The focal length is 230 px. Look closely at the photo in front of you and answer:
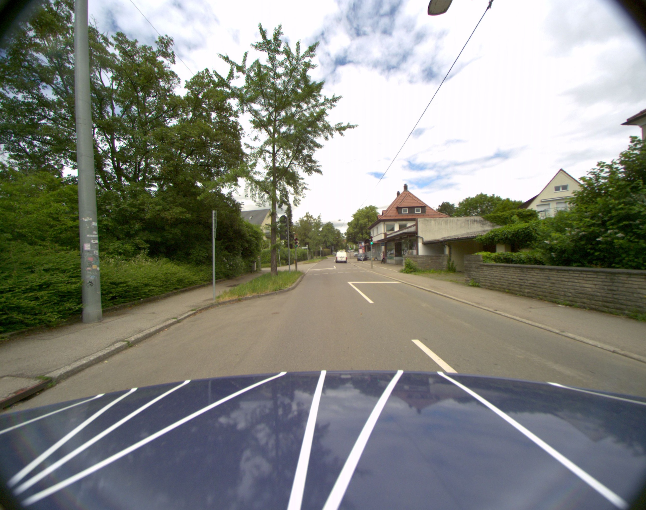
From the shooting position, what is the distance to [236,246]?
15.8 metres

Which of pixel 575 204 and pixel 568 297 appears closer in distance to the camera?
pixel 568 297

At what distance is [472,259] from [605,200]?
3.83 metres

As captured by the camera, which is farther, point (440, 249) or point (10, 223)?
point (440, 249)

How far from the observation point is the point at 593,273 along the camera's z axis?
5.38 meters

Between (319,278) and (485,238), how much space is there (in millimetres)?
10070

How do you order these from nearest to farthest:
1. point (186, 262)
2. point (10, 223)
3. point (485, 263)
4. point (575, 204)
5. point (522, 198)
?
point (10, 223), point (575, 204), point (485, 263), point (186, 262), point (522, 198)

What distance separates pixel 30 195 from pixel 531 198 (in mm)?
47599

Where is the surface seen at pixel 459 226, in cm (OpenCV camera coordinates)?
(1205, -274, 2016)

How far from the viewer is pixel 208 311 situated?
7.19m

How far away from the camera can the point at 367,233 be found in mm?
55176

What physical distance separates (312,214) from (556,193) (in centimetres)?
4559

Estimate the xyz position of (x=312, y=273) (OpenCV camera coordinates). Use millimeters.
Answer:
(-1044, 1398, 19678)

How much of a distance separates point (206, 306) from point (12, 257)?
14.2ft

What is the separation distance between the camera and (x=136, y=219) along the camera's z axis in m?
9.75

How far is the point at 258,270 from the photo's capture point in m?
21.0

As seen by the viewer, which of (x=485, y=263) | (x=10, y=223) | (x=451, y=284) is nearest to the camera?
(x=10, y=223)

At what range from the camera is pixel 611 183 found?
226 inches

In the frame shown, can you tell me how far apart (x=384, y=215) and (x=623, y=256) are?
3107 centimetres

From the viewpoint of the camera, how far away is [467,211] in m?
71.8

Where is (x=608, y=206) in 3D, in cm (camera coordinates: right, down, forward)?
(716, -130, 572)

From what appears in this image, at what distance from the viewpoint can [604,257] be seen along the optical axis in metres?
5.86

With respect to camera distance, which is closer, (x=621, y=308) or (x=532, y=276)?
(x=621, y=308)
